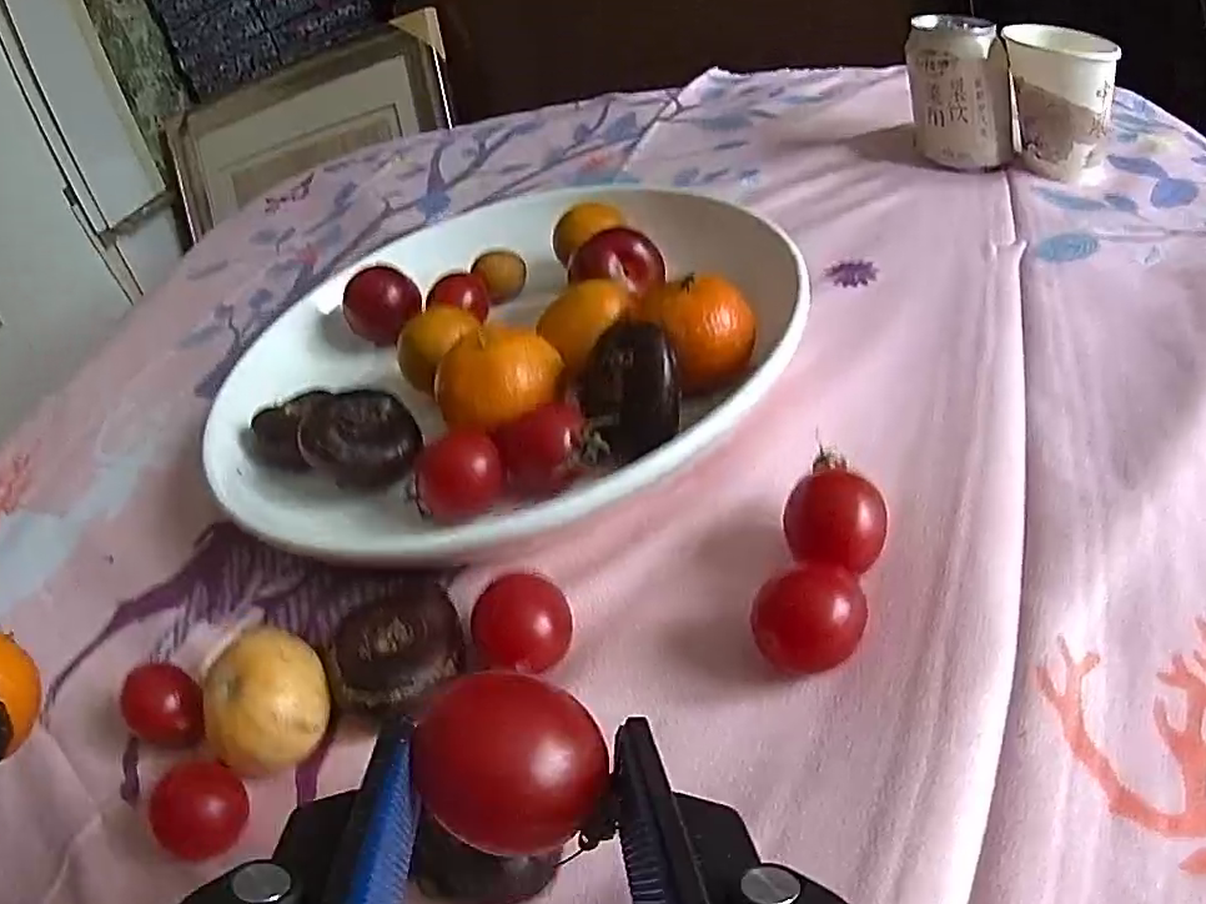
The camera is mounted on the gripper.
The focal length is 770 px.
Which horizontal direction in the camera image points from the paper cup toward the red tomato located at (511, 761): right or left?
left
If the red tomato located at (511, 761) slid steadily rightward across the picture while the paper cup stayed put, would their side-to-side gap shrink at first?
yes
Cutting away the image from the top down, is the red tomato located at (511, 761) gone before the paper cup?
no
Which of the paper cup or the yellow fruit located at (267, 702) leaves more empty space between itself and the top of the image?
the yellow fruit
